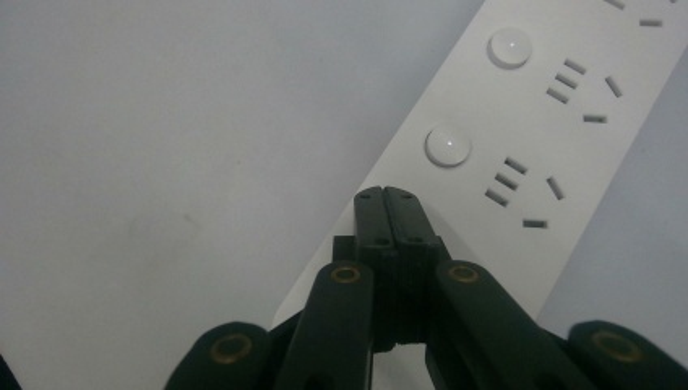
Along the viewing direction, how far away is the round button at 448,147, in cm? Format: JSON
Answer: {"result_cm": 11.5}
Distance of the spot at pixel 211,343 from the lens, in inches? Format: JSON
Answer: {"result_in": 2.2}
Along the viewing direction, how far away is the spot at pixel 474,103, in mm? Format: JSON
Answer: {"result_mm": 119}
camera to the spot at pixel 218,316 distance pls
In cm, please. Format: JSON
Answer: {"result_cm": 13.8}
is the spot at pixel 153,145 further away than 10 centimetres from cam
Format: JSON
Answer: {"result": true}
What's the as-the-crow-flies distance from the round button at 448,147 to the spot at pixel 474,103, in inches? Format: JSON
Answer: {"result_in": 0.7}
